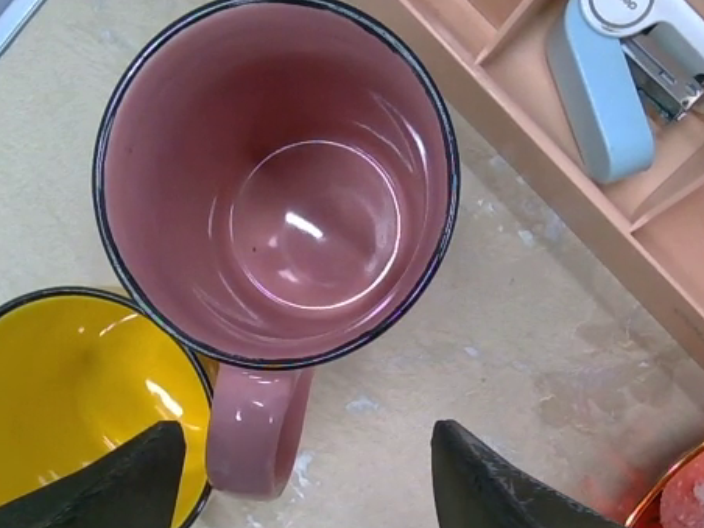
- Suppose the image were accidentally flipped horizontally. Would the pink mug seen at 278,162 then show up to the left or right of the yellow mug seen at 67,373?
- left
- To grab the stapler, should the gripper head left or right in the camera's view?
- right
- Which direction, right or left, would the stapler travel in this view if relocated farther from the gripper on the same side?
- right
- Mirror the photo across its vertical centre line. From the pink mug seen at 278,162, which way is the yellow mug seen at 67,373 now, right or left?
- right
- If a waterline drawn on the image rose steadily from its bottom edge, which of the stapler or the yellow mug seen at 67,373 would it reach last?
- the stapler
